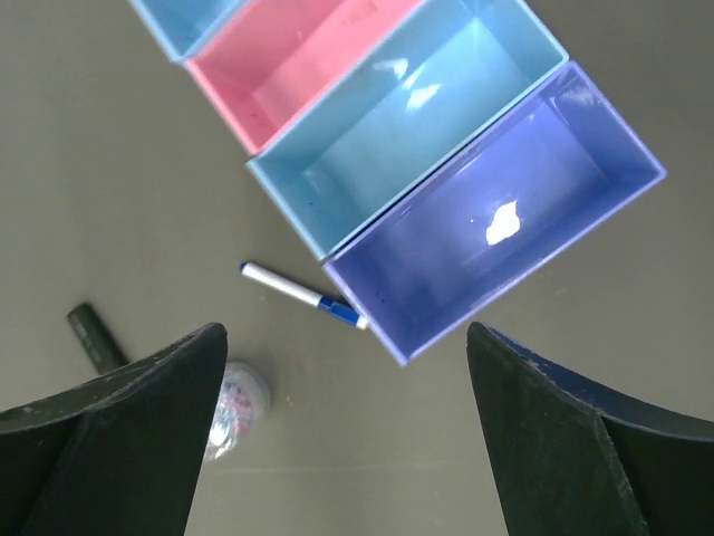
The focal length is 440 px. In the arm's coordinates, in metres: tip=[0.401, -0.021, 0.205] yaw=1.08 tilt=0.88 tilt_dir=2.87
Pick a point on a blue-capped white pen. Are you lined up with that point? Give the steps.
Blue-capped white pen: at (301, 293)
Spot straight below the gripper: (410, 295)
Error right in the image ≈ -0.082 m
Error up in the image ≈ 0.000 m
Image right, in the arm's axes = (cos(yaw), sin(yaw)) = (cos(1.08), sin(1.08)) = (0.471, 0.882)
Image up, in the arm's axes = (-sin(yaw), cos(yaw)) = (-0.882, 0.471)
Move = error right * image right + error up * image up = -0.082 * (0.471, 0.882) + 0.000 * (-0.882, 0.471) = (-0.039, -0.072) m
Goal = tip + move = (0.401, -0.021) + (-0.039, -0.072) = (0.362, -0.093) m
Distance to move = sqrt((-0.039)^2 + (-0.072)^2) = 0.082 m
Lined up (within 0.02 m)? 0.082 >= 0.02, so no
